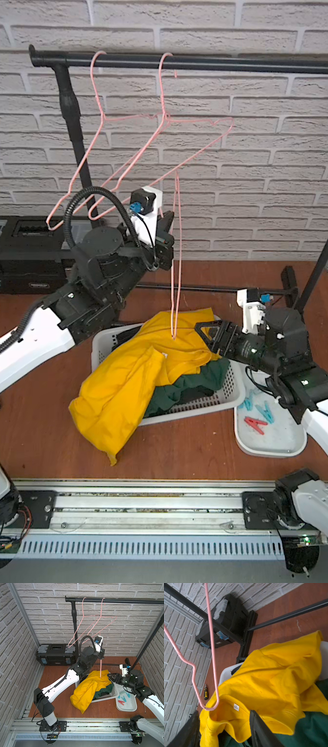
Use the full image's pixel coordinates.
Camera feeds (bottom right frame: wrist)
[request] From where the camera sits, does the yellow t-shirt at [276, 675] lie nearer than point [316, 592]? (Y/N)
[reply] Y
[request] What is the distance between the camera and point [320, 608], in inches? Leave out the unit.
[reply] 13.8
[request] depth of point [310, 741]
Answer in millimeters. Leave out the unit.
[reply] 206
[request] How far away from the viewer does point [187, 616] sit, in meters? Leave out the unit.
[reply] 0.686
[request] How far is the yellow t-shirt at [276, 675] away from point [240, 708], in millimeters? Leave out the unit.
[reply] 105
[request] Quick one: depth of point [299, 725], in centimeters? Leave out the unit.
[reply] 21.4
